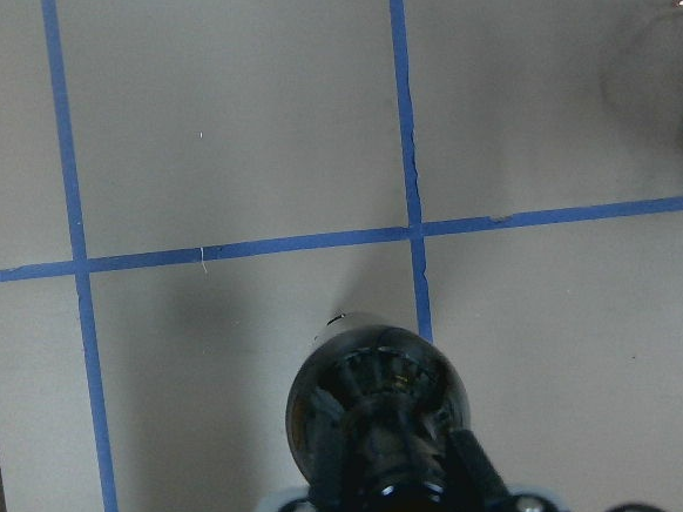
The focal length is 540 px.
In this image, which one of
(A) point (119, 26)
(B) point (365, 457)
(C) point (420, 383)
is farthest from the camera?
(A) point (119, 26)

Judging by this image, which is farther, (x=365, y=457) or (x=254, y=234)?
(x=254, y=234)

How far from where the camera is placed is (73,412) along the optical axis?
0.399m

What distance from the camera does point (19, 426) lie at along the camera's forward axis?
1.312 feet

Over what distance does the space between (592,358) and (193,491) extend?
1.014 feet

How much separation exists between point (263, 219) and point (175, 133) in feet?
0.283

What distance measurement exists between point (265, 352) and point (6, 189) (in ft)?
0.712

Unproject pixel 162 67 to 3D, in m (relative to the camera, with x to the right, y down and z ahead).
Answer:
(-0.126, -0.132, 0.386)

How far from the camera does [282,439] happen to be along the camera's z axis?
0.398m

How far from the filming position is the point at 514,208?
388 mm

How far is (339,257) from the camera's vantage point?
39.1cm

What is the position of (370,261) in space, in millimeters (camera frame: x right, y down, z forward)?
(21, 4, 391)

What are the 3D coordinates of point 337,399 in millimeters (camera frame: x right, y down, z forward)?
(-1, 52, 198)

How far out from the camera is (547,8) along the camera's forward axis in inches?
14.97

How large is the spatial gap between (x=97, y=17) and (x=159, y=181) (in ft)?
0.399

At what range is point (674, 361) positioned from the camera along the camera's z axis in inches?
15.43

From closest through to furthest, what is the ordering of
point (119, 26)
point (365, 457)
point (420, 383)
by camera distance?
point (365, 457), point (420, 383), point (119, 26)

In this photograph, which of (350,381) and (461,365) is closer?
(350,381)

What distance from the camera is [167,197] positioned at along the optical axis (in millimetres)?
391

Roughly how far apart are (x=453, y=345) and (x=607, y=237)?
0.137m

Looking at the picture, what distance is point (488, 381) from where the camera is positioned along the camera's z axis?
394mm

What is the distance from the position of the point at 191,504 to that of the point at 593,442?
0.986 feet
